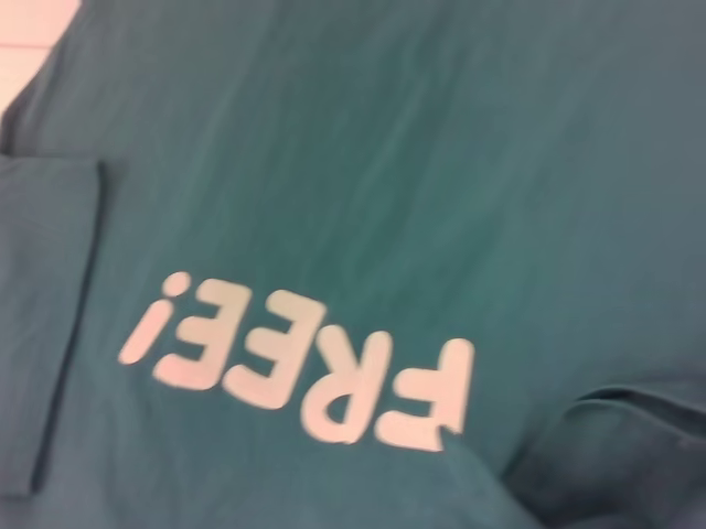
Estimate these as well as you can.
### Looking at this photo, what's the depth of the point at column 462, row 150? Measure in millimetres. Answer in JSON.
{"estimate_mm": 327}

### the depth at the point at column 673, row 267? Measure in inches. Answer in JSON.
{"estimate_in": 10.6}

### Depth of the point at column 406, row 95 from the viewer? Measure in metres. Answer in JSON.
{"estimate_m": 0.354}

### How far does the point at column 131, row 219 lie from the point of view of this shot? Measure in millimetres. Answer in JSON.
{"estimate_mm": 374}

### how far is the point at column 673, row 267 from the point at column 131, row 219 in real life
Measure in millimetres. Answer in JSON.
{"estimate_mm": 274}

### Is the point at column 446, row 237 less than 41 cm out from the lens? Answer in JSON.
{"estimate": true}

